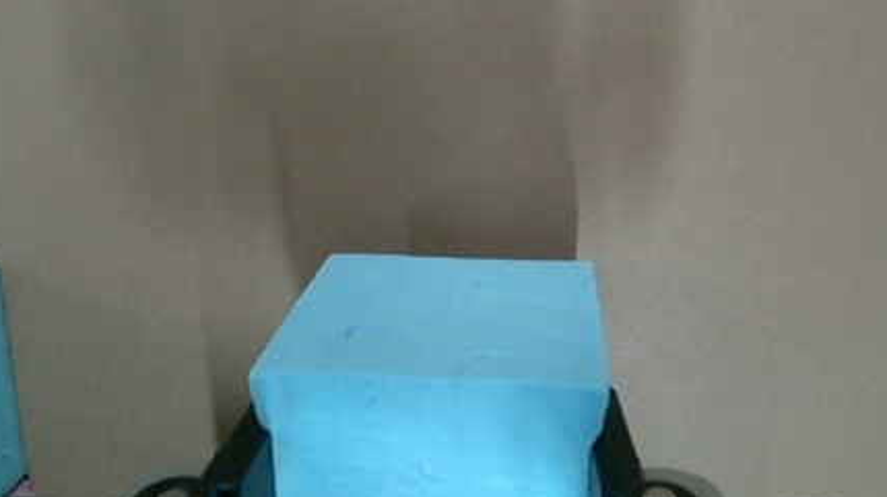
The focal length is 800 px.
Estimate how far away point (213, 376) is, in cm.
20.7
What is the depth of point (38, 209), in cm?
19.8
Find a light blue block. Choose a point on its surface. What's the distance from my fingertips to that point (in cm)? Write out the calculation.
Where the fingertips would meet: pixel (437, 455), depth ≈ 16.4 cm
Light blue block: pixel (432, 390), depth ≈ 13.2 cm
Ahead = object depth − fingertip depth = 13.2 − 16.4 = -3.2 cm
Right of the fingertips ≈ 0.1 cm
Down from the fingertips ≈ -2.3 cm
Straight-line distance = √(ahead² + right² + down²) = √((-3.2)² + 0.1² + (-2.3)²) = 3.9 cm
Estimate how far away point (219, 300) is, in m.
0.203
